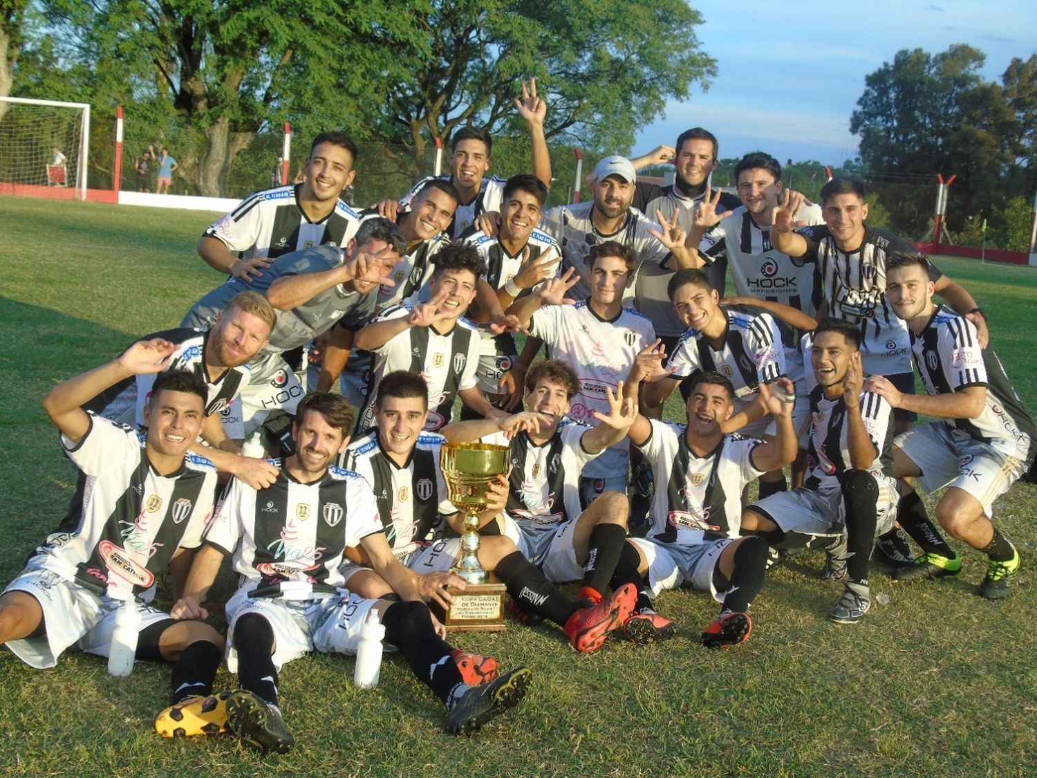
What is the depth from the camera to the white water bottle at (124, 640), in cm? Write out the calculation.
Opposite edges: (131, 592), (118, 677)
Physical span parallel to the image plane ≈ 28.3 cm
Span in the image = √((131 - 118)² + (677 - 592)²) = 86 px
Focal length ≈ 1020 px
Depth = focal length · physical span / span in the image = 1020 · 28.3 / 86 = 335.7 cm
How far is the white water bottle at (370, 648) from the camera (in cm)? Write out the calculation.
Opposite edges: (376, 607), (364, 689)
Physical span parallel to the image plane ≈ 27.3 cm
Span in the image = √((376 - 364)² + (689 - 607)²) = 83 px
Depth = focal length · physical span / span in the image = 1020 · 27.3 / 83 = 335.5 cm
